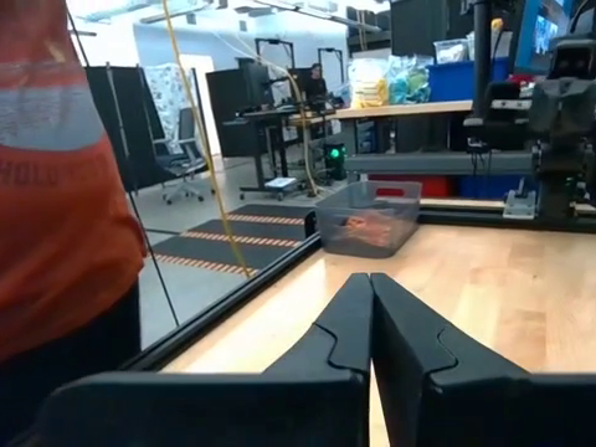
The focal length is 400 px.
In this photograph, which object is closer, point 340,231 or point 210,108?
point 340,231

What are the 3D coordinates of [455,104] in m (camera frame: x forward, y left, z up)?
(2.145, -0.861, 0.650)

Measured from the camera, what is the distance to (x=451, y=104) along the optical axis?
2.152 meters

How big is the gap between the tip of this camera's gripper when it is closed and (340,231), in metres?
0.545

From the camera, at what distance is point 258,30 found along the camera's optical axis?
5.374 meters

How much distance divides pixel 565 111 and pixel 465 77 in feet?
6.447

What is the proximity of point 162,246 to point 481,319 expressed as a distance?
3438mm

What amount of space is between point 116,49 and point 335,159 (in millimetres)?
3235

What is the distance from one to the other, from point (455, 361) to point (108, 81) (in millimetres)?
5978

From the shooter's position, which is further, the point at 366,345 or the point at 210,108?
the point at 210,108

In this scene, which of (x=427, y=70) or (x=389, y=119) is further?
(x=389, y=119)

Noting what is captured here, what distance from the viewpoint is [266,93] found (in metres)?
4.737

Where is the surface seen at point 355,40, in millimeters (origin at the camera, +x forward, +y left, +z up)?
(5195, -756, 2380)

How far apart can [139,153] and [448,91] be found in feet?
14.427

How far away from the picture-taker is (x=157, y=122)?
569.3 centimetres

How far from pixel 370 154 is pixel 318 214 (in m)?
2.010

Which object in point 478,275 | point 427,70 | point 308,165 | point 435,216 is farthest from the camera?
point 308,165

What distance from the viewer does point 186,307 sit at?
2.437m

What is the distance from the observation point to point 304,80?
192.12 inches

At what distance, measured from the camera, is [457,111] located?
7.263 feet

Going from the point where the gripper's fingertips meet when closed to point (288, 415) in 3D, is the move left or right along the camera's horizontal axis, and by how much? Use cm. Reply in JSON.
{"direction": "left", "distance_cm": 1.9}

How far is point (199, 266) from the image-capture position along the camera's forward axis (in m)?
3.028

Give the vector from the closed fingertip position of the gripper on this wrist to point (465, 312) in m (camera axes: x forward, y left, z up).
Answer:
(0.343, -0.175, -0.083)

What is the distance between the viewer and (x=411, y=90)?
7.898 ft

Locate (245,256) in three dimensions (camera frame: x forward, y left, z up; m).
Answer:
(3.116, 0.396, -0.252)

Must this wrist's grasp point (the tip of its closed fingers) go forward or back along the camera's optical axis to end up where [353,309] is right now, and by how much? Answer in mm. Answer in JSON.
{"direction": "back", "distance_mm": 27}

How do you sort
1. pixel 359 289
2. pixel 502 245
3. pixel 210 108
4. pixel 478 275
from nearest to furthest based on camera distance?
pixel 359 289 < pixel 478 275 < pixel 502 245 < pixel 210 108
